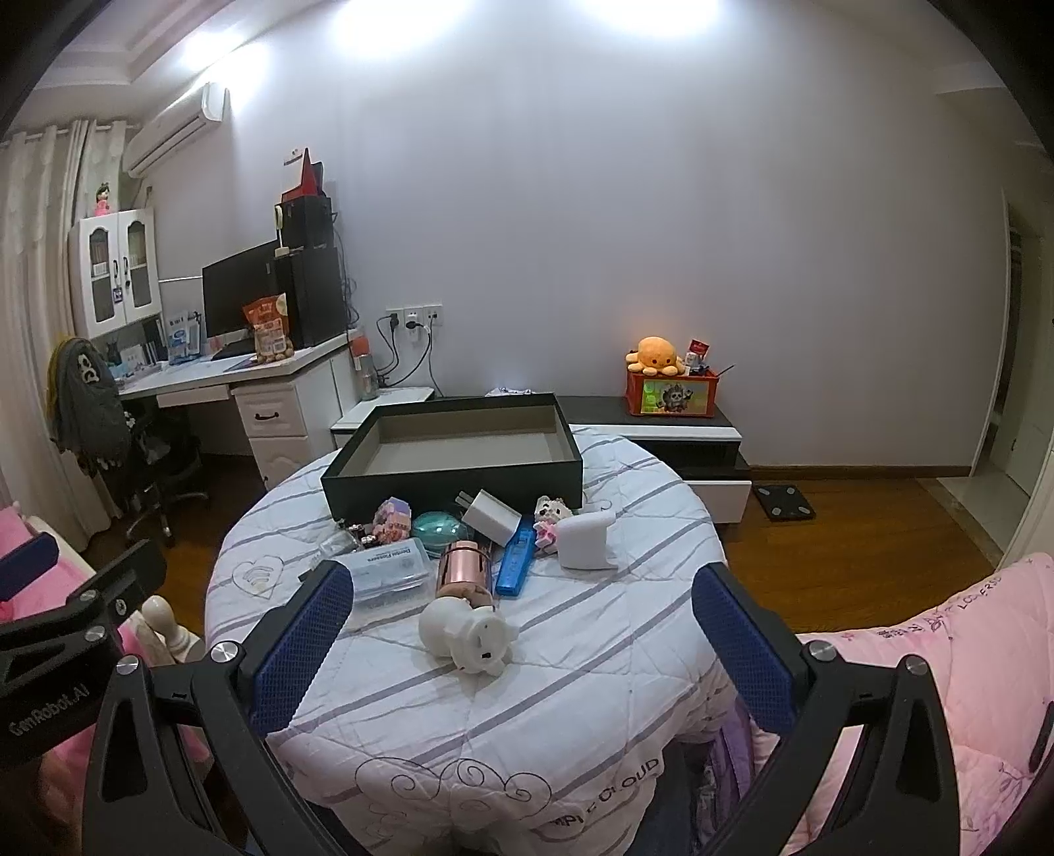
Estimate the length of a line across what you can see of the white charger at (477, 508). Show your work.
Physical size ≈ 6.5 cm
Edge pixels: (458, 496), (514, 532)
Apparent size = sqrt((514 - 458)^2 + (532 - 496)^2) = 67 px
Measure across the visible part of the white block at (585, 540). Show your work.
Physical size ≈ 4.5 cm
Edge pixels: (555, 542), (606, 540)
Apparent size = sqrt((606 - 555)^2 + (542 - 540)^2) = 51 px
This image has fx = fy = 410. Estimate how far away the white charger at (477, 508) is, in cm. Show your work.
Depth = focal length * physical size / apparent size = 410 * 6.5 / 67 = 39.8 cm
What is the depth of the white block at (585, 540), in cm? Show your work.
Depth = focal length * physical size / apparent size = 410 * 4.5 / 51 = 36.2 cm
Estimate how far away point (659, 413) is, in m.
1.415
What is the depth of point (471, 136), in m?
1.200
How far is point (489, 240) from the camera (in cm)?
139.8
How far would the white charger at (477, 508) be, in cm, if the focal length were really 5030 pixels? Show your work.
Depth = focal length * physical size / apparent size = 5030 * 6.5 / 67 = 488.0 cm
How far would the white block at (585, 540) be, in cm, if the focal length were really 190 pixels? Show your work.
Depth = focal length * physical size / apparent size = 190 * 4.5 / 51 = 16.8 cm
